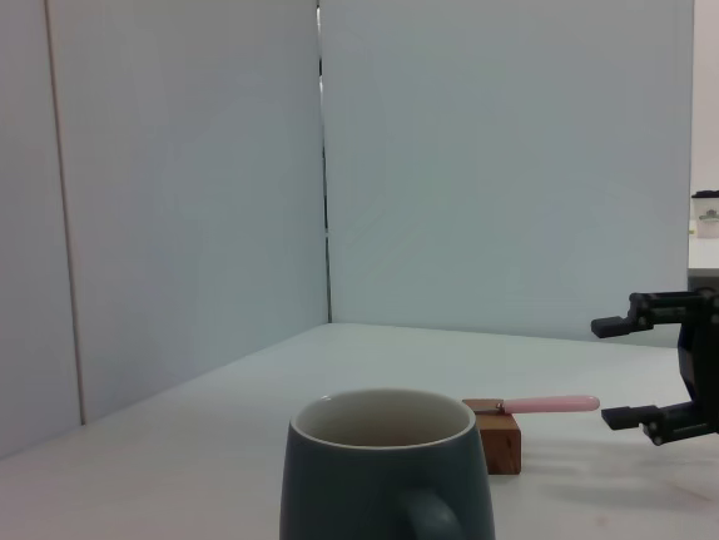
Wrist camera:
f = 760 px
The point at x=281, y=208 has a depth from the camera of 84 cm.
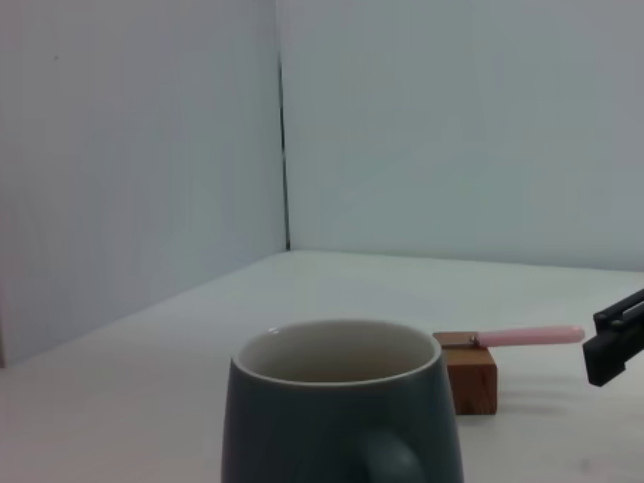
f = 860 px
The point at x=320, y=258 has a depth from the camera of 90 cm.
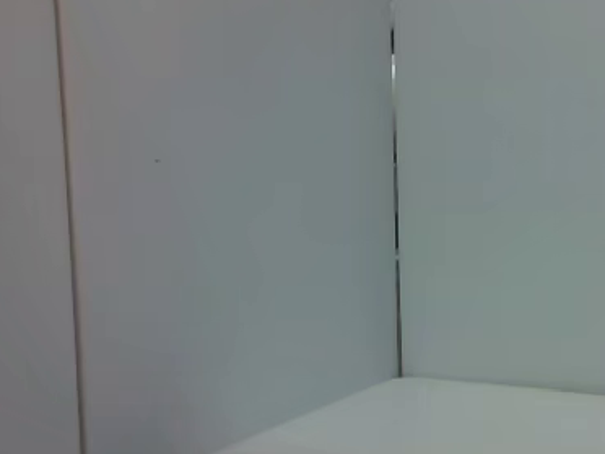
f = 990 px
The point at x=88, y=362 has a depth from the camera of 62 cm.
